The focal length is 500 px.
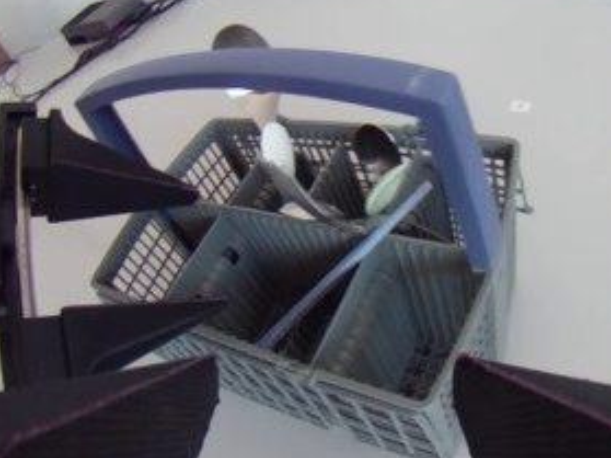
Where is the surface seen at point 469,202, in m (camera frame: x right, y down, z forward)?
(0.059, -0.010, 0.171)

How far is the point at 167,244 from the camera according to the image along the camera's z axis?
1.117 feet

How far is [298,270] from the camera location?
0.297 metres

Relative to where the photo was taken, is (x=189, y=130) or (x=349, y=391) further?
(x=189, y=130)

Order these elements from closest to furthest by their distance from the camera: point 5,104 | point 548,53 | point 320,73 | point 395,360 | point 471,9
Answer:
point 320,73
point 5,104
point 395,360
point 548,53
point 471,9

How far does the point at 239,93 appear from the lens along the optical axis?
0.311 metres

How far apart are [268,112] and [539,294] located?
21.7cm

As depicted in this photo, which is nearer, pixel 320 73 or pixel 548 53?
pixel 320 73

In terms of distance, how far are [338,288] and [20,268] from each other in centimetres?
15.9

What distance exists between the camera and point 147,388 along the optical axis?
0.255 feet

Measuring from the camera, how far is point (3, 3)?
60.36 inches

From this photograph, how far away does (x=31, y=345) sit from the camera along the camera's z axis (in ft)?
0.508

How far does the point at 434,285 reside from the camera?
0.240 metres

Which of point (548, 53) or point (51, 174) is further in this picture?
point (548, 53)

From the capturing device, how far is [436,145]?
0.514 ft

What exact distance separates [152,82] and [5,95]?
3.979 feet

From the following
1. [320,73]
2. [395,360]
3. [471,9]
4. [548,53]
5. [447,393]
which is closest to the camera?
[320,73]

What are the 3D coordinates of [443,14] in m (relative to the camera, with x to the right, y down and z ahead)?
(0.172, -0.276, 0.578)

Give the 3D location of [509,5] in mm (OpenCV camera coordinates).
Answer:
(253, -285, 547)

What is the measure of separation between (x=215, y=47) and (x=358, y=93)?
0.174 m

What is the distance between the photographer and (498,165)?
0.807 feet

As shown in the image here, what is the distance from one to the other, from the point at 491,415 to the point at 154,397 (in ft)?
0.203

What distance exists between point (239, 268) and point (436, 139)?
18.0cm
